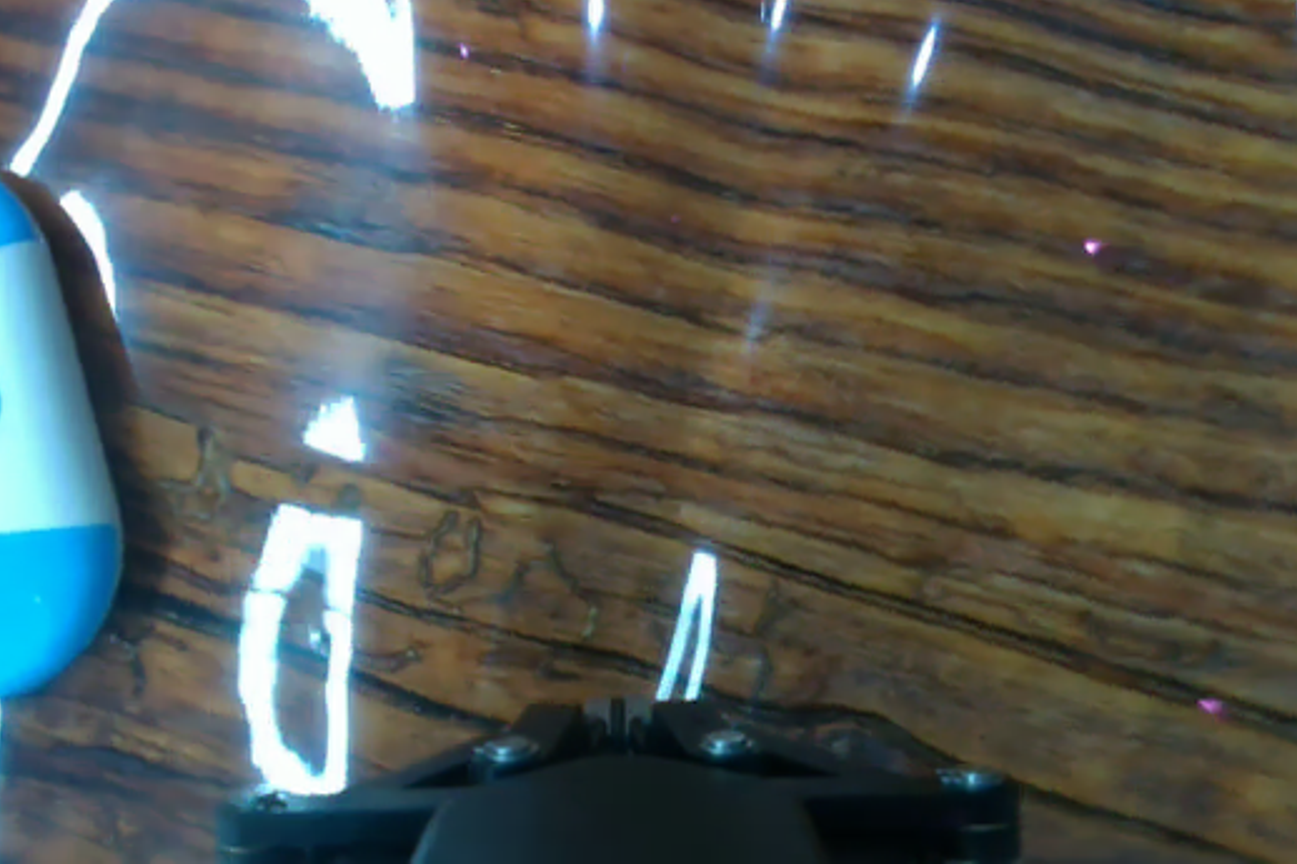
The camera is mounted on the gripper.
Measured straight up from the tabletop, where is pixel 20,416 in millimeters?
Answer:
It's 26 mm up.
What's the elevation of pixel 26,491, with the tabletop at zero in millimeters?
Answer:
It's 26 mm up.
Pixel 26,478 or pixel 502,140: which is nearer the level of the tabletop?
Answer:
It's pixel 502,140.
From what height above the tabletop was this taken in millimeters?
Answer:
It's 348 mm up.
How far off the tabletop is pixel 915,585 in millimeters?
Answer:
It's 0 mm up.
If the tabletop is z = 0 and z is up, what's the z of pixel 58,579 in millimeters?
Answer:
It's 22 mm up.
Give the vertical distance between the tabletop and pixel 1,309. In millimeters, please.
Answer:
It's 24 mm up.
